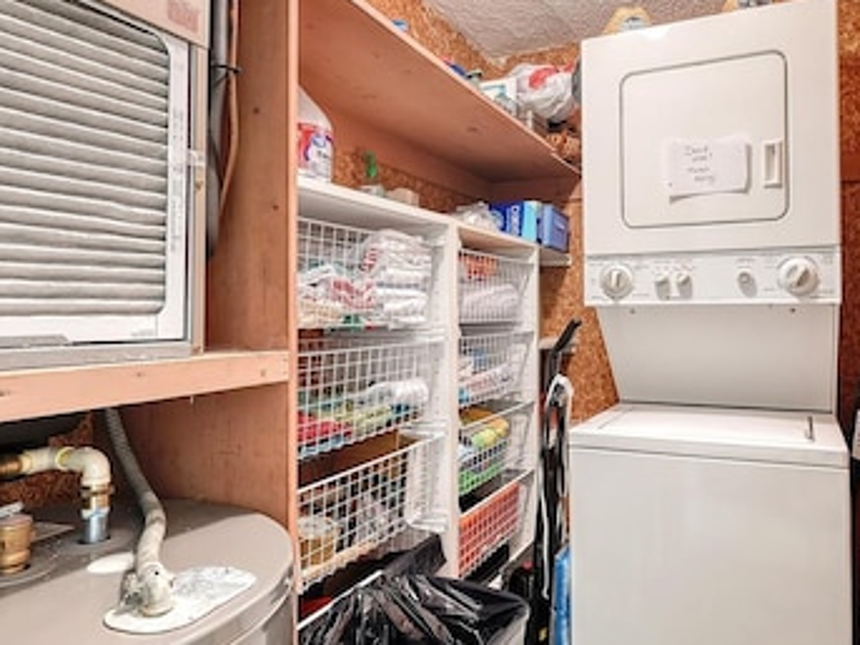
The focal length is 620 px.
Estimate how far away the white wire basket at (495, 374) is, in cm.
211.1
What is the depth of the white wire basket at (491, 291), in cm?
205.5
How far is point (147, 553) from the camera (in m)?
0.65
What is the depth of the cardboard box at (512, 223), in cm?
223.2
